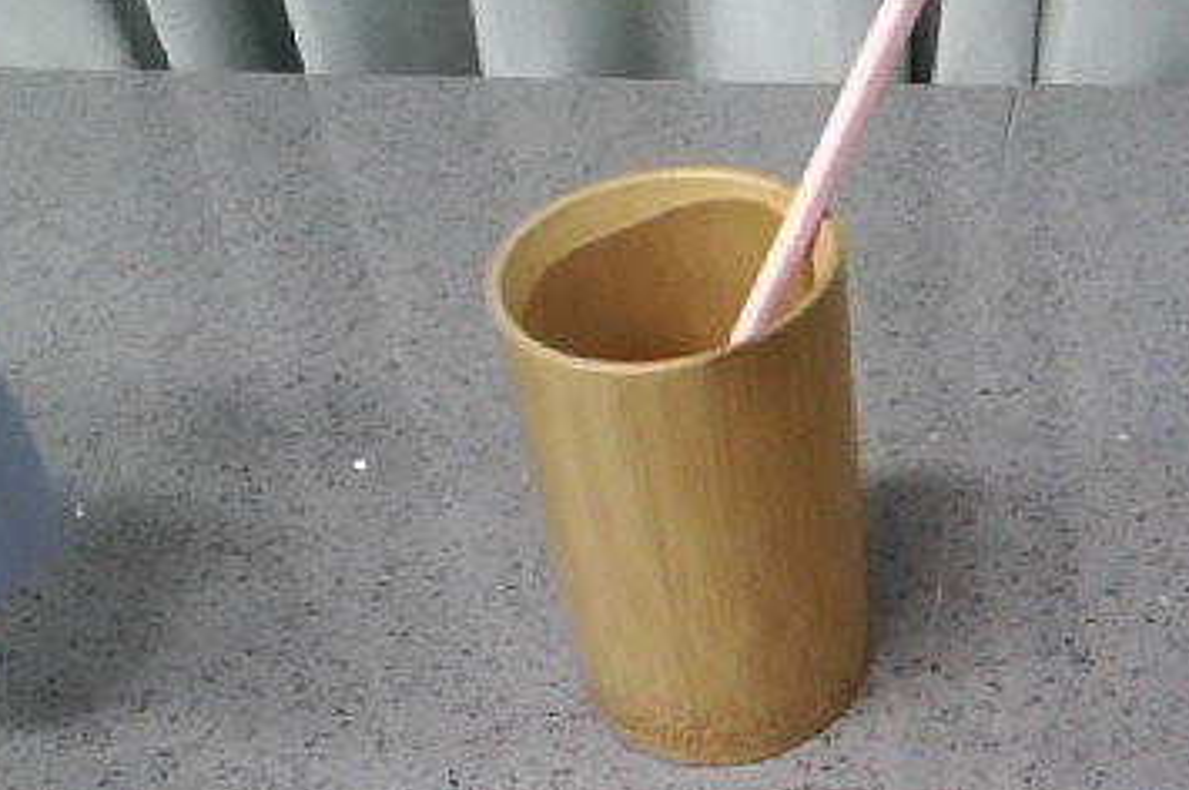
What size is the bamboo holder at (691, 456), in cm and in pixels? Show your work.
Real span: about 14.6 cm
Edges: (660, 172), (699, 760)
Span in the image = sqrt((699 - 660)^2 + (760 - 172)^2) = 589 px
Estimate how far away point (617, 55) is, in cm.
72.8
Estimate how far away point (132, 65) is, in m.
0.75
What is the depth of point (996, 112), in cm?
66.3
